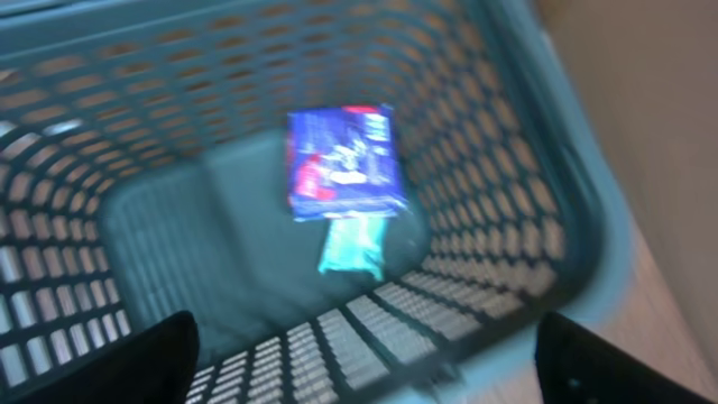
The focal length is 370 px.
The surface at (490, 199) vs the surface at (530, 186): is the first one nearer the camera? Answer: No.
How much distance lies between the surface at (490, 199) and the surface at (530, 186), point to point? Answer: 5.1 cm.
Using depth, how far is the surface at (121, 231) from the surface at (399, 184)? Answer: 31.5 cm.
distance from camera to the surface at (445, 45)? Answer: 31.7 cm.
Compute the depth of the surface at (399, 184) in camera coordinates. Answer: 40.2 cm.
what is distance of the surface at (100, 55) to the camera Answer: 23.4 cm.
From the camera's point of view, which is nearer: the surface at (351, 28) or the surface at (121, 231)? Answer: The surface at (351, 28).
